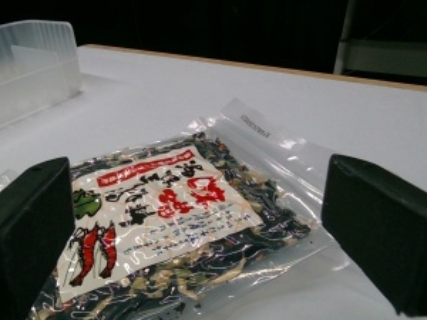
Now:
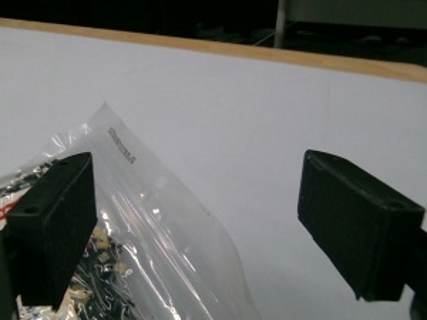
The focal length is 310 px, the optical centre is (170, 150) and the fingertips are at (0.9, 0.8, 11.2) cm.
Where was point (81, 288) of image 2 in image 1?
[254, 200]
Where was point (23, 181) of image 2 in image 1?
[182, 143]
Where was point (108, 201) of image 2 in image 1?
[254, 157]
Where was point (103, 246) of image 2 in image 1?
[261, 181]
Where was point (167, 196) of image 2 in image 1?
[308, 158]
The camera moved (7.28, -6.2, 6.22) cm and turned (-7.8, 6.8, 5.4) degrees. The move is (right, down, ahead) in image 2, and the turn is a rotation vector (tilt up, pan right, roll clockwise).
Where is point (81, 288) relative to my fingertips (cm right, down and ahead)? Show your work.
In image 1: (254, 200)
Lens distortion: small
Corrected for the turn = (254, 200) rotated by (7.8, -6.8, -5.4) degrees = (217, 151)
Parallax in y = 151 - 288 = -137 px
Pixels from centre = 151 - 150 = 1 px
Depth = (focal length * move down - pixels from centre * move ahead) / parallax = (310 * (-6.2) - 1 * 6.22) / (-137) = (-1922 - 6.22) / (-137) = -1928.22 / (-137) = 14.1 cm
Right of the camera = (x - centre x) * depth / focal length = (81 - 170) * 14.1 / 310 = -4.0 cm
Down from the camera = (y - centre y) * depth / focal length = (288 - 150) * 14.1 / 310 = 6.3 cm
Offset = (right, down, depth) - fingertips = (-4.0, 6.3, 14.1) - (0.9, 0.8, 11.2) = (-4.9, 5.5, 2.9) cm
Between the fingers? no
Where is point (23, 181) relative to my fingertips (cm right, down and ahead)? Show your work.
In image 1: (182, 143)
Lens distortion: small
Corrected for the turn = (182, 143) rotated by (7.8, -6.8, -5.4) degrees = (142, 101)
Parallax in x = 142 - 23 = 119 px
Pixels from centre = 142 - 170 = -28 px
Depth = (focal length * move right - pixels from centre * move ahead) / parallax = (310 * 7.28 - (-28) * 6.22) / 119 = (2256.8 - (-174.16)) / 119 = 2430.96 / 119 = 20.4 cm
Right of the camera = (x - centre x) * depth / focal length = (23 - 170) * 20.4 / 310 = -9.7 cm
Down from the camera = (y - centre y) * depth / focal length = (181 - 150) * 20.4 / 310 = 2.0 cm
Offset = (right, down, depth) - fingertips = (-9.7, 2.0, 20.4) - (0.9, 0.8, 11.2) = (-10.6, 1.2, 9.2) cm
Between the fingers? no
